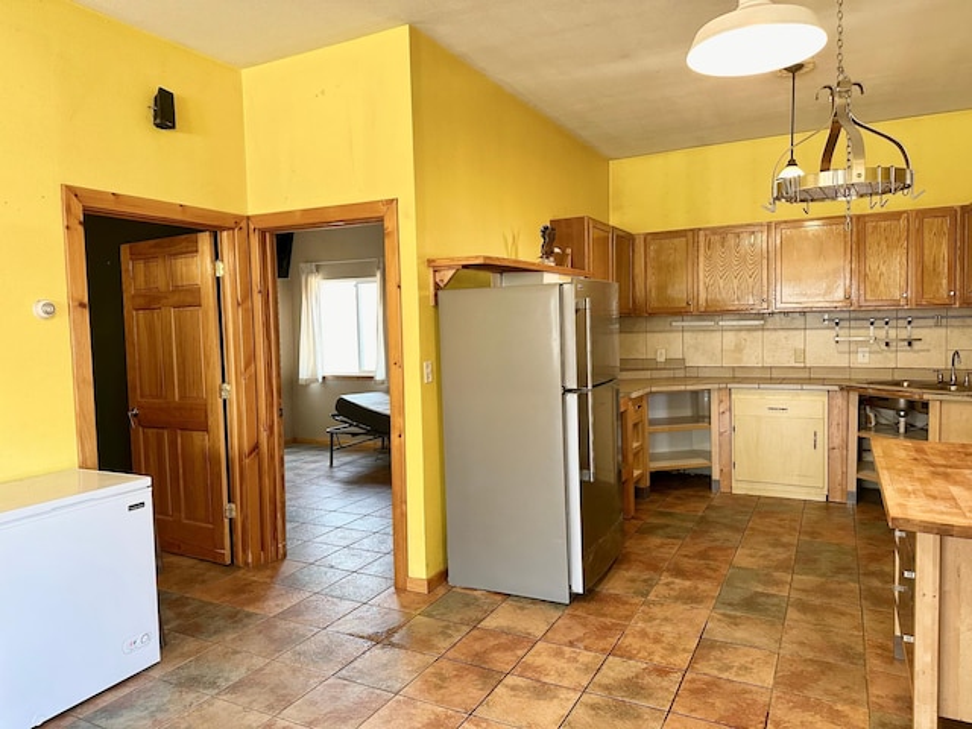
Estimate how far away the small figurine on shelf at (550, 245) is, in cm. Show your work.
Edges: (549, 224), (549, 264)
True size ≈ 25.5 cm
Apparent size = 264 - 224 = 40 px
Focal length ≈ 680 px
Depth = focal length · true size / apparent size = 680 · 25.5 / 40 = 433.5 cm
